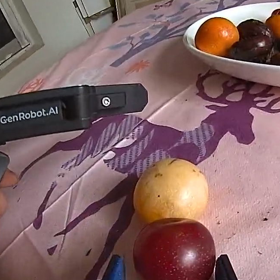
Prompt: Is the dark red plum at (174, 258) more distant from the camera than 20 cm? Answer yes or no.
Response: No.

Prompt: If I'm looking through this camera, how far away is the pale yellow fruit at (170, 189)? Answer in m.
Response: Around 0.130 m.

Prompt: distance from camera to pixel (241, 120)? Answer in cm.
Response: Around 19.5 cm.

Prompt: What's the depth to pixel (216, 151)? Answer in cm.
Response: Around 18.0 cm.

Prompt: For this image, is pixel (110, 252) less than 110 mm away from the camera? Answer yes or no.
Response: No.

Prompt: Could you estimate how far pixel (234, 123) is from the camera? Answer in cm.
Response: Around 19.6 cm.

